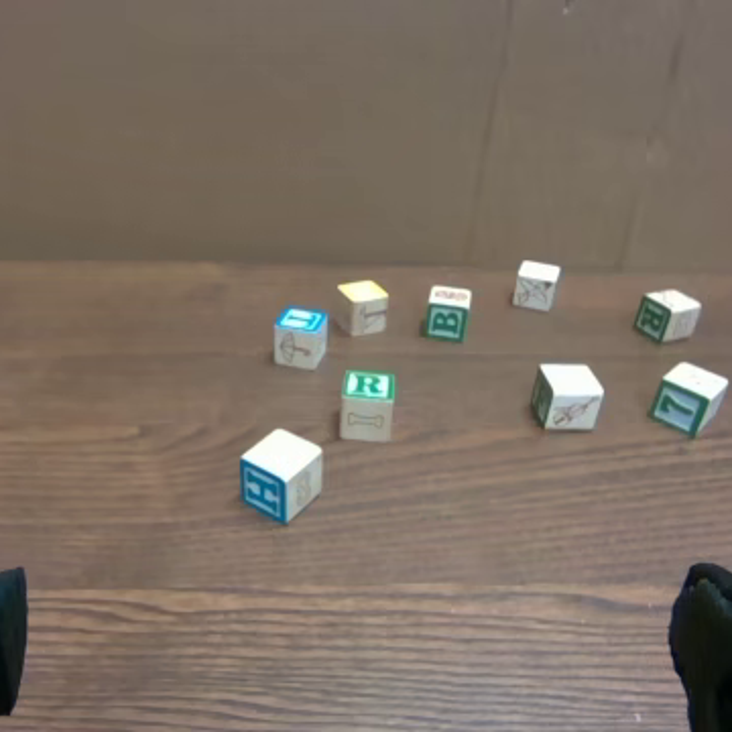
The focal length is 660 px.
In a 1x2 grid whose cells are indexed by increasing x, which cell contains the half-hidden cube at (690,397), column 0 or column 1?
Column 1.
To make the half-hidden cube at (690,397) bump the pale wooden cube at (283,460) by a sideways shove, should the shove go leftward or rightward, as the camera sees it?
Leftward.
